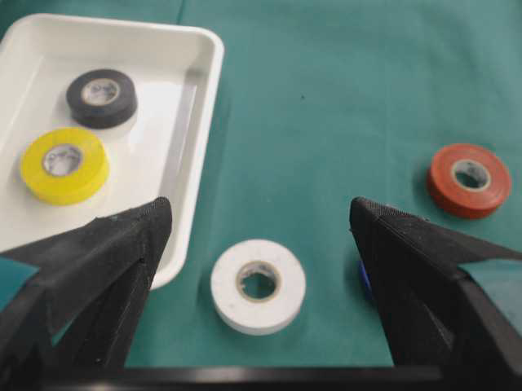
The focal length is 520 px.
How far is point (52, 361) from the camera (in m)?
0.095
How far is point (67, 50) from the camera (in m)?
0.560
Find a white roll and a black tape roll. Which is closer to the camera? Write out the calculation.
White roll: at (254, 317), depth ≈ 40.0 cm
Black tape roll: at (102, 101), depth ≈ 50.8 cm
Compare the depths: 40.0 < 50.8
Closer to the camera: white roll
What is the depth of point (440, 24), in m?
0.622
